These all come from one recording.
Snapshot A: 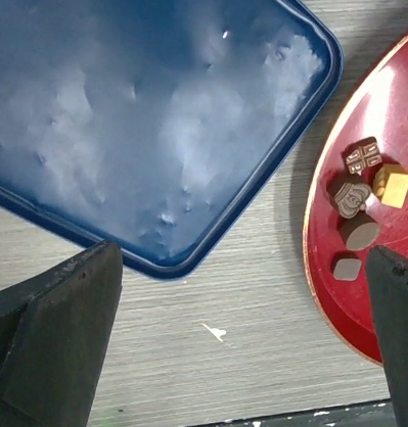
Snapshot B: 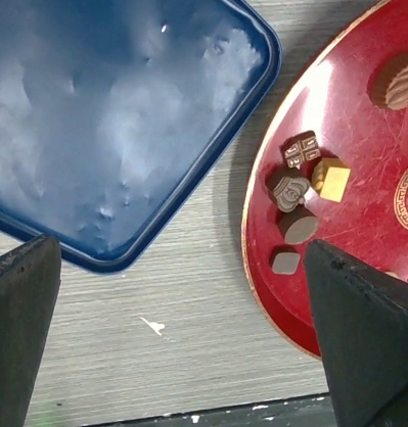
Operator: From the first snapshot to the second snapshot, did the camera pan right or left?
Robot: right
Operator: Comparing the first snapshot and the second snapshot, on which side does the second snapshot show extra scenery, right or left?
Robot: right
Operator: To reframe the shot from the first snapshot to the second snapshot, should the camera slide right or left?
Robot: right
